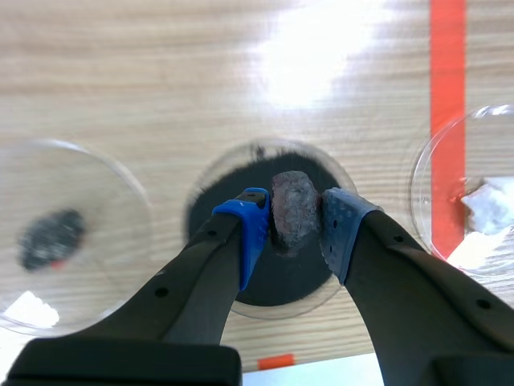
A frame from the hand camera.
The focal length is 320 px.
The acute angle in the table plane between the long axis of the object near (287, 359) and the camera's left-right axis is 5°.
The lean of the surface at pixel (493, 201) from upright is 83°.
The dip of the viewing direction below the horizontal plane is 84°.
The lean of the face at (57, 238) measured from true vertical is 90°.
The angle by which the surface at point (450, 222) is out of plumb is 89°.
